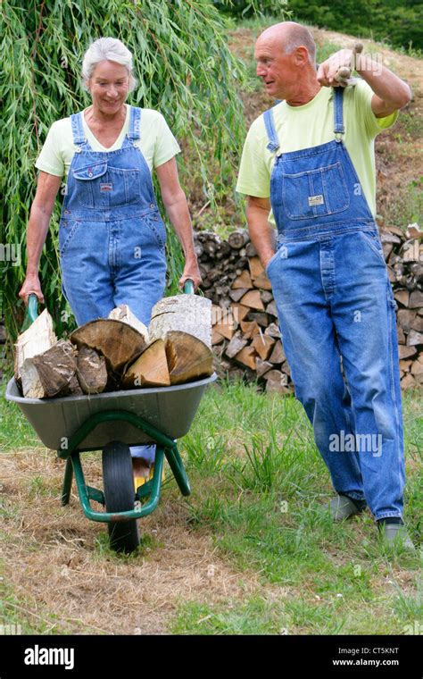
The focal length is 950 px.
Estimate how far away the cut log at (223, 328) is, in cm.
632.4
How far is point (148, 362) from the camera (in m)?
3.02
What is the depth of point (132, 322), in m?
3.25
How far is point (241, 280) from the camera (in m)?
6.23
